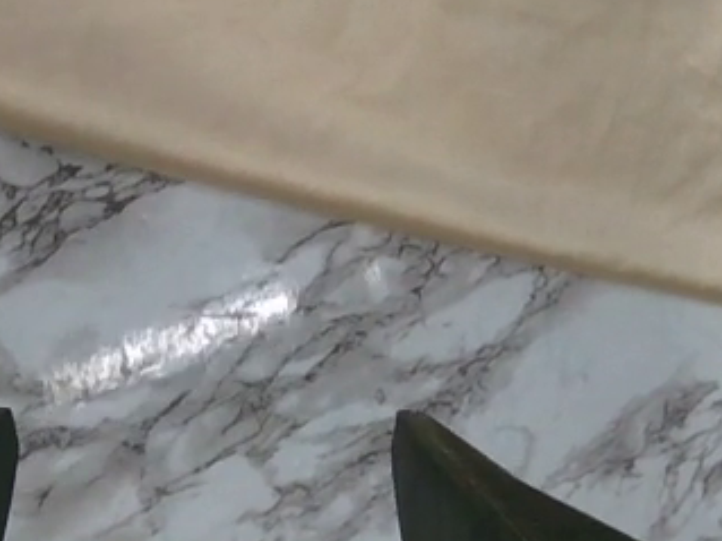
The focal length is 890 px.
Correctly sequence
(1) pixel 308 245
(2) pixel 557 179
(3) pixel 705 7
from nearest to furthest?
(1) pixel 308 245 < (2) pixel 557 179 < (3) pixel 705 7

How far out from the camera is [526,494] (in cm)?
10.5

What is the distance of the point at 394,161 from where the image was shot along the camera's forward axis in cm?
33.0

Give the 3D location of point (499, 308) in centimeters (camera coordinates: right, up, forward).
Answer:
(5.5, -1.6, 37.3)

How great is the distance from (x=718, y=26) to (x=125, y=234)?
286mm

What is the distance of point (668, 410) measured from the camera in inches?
17.63

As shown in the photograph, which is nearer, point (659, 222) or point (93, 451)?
point (93, 451)

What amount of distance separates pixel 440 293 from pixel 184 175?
0.118 meters

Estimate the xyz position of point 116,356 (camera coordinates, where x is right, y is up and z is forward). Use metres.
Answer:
(-0.080, -0.028, 0.281)

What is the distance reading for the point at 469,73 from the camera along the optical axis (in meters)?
0.343

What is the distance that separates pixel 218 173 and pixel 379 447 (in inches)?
5.08

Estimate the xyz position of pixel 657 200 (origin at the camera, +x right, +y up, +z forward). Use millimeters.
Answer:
(129, 30, 415)

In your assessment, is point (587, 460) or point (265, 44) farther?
point (587, 460)

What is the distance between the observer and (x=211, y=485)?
310mm

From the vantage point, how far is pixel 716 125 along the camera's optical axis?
42.9 cm

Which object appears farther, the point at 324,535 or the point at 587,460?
the point at 587,460

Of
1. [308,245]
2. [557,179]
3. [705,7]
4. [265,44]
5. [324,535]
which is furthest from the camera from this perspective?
[705,7]

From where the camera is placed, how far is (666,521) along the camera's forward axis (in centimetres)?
46.4

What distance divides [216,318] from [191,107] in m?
0.071

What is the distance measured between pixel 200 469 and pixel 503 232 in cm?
15.4

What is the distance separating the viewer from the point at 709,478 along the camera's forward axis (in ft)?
1.566

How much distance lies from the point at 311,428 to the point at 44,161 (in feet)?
0.458

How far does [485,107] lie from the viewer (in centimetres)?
35.0
